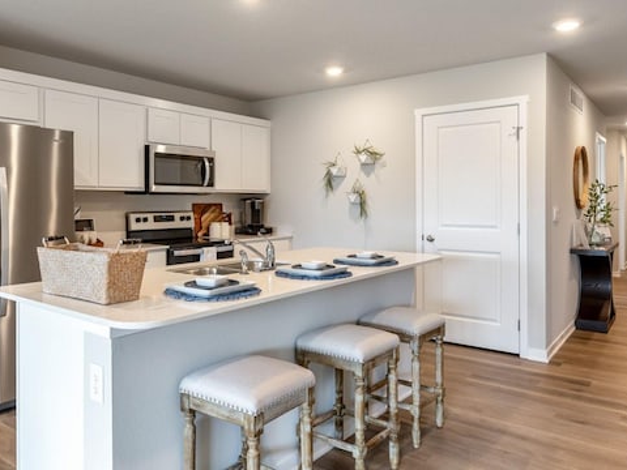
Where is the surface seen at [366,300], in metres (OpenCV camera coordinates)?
(0.31, 0.38, 3.07)

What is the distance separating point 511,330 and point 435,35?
239cm

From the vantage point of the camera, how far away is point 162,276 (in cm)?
244

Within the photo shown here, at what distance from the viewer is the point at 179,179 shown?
4.63 meters

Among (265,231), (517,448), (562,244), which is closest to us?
(517,448)

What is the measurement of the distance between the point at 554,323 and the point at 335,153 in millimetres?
2506

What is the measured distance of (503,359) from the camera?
4240mm

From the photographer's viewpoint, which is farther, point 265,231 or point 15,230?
point 265,231

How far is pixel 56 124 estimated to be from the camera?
3.71 metres

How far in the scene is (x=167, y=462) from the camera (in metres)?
1.92

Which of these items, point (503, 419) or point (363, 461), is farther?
point (503, 419)

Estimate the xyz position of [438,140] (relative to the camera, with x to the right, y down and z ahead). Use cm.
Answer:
(108, -83, 464)

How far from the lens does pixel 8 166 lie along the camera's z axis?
3022 mm

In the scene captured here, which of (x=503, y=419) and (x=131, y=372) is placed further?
(x=503, y=419)

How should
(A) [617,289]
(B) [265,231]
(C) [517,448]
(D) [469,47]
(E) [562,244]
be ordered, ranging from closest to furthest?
(C) [517,448] → (D) [469,47] → (E) [562,244] → (B) [265,231] → (A) [617,289]

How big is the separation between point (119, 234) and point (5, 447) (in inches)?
86.3

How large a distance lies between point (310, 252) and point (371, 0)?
5.15 feet

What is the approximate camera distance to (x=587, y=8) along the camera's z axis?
3213mm

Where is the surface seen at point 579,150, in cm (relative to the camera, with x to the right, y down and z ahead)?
(263, -84, 534)

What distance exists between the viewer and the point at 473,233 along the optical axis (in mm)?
4507

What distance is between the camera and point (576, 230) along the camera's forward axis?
5347 millimetres

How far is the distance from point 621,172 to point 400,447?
8145 millimetres

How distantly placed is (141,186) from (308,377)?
9.72 feet
